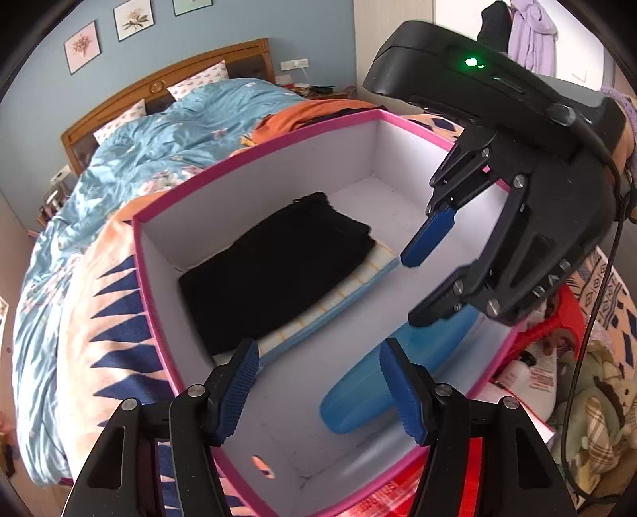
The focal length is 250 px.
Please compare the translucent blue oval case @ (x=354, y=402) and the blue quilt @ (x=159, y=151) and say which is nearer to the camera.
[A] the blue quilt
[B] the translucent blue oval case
[B] the translucent blue oval case
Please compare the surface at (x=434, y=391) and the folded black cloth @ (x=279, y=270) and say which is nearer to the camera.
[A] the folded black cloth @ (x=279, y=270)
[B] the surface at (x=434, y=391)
[B] the surface at (x=434, y=391)
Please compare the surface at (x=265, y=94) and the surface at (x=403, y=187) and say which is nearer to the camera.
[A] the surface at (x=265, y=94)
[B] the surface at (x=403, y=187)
[B] the surface at (x=403, y=187)
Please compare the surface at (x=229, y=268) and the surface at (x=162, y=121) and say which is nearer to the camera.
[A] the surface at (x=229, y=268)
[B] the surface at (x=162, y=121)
[A] the surface at (x=229, y=268)
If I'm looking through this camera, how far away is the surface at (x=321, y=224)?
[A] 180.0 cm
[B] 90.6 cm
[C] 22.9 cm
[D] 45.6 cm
[C] 22.9 cm
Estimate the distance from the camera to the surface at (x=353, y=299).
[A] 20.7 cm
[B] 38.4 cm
[A] 20.7 cm
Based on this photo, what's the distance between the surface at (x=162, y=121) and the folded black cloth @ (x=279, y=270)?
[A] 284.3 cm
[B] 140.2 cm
[B] 140.2 cm
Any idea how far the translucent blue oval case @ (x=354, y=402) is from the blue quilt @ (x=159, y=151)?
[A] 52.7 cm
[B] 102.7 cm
[B] 102.7 cm
